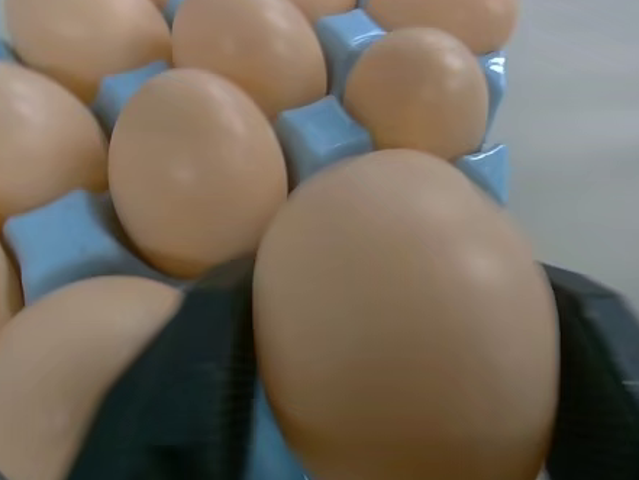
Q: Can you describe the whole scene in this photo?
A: Brown eggs sit in a blue tray on a plain pale grey surface. In the foreground, a slightly blurry egg is positioned between two black gripper jaws.
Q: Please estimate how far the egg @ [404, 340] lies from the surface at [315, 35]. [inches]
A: 5 in
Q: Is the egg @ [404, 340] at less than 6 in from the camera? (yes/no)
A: Yes
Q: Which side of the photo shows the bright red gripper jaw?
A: Neither side does, because the gripper's jaws are black rather than bright red.
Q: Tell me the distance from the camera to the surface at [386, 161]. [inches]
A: 3 in
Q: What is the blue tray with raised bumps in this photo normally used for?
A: It is normally used to hold eggs and keep them from rolling or breaking.
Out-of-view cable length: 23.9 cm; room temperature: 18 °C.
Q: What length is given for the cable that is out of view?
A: 23.9 cm
